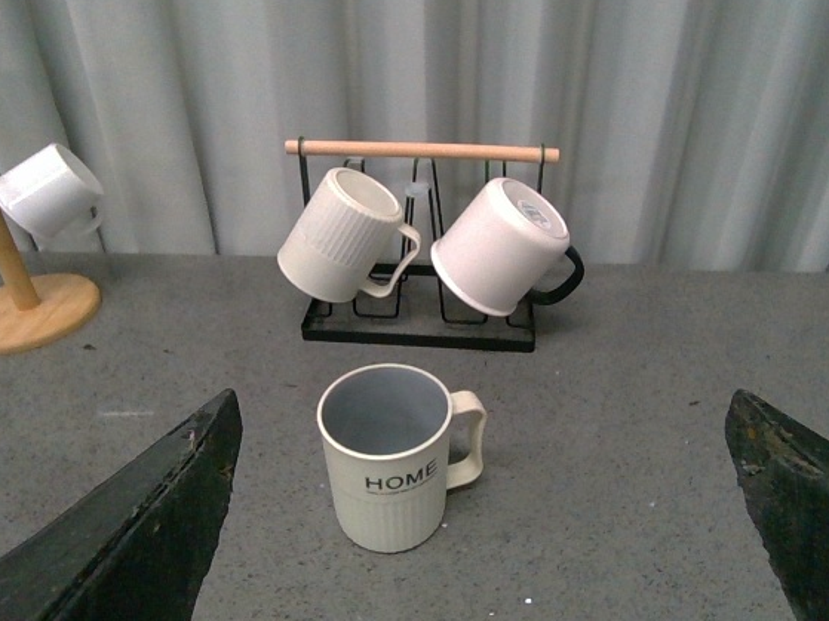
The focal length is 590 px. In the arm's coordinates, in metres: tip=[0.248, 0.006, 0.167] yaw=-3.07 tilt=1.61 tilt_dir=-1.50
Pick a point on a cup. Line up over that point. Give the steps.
Cup: pixel (390, 457)
Spot straight below the gripper: below the picture
Error right in the picture ≈ -0.032 m
Error up in the picture ≈ 0.168 m
Picture right, in the arm's axes = (cos(yaw), sin(yaw)) = (cos(-3.07), sin(-3.07)) = (-0.997, -0.072)
Picture up, in the arm's axes = (-sin(yaw), cos(yaw)) = (0.072, -0.997)
Move = error right × picture right + error up × picture up = -0.032 × (-0.997, -0.072) + 0.168 × (0.072, -0.997) = (0.044, -0.165) m
New position = tip + move = (0.248, 0.006) + (0.044, -0.165) = (0.292, -0.159) m
Distance to move = √(0.044² + (-0.165)²) = 0.171 m
Lined up before moving (within 0.02 m)? 0.171 ≥ 0.02, so no
